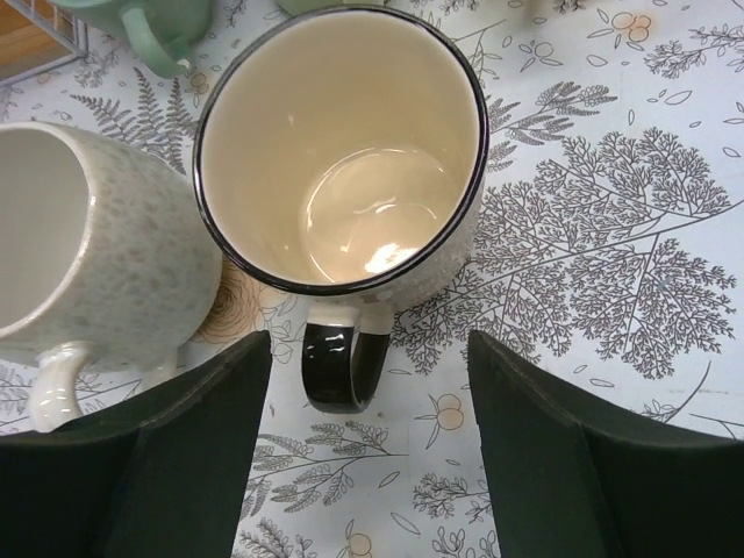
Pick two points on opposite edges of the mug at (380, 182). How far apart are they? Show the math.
Actual size ≈ 7.9 cm
Edge pixels: (238, 266), (488, 119)
Size in the image = √((488 - 238)² + (266 - 119)²) = 290 px
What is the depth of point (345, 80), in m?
0.16
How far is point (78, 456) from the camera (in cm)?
5.5
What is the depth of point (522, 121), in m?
0.21
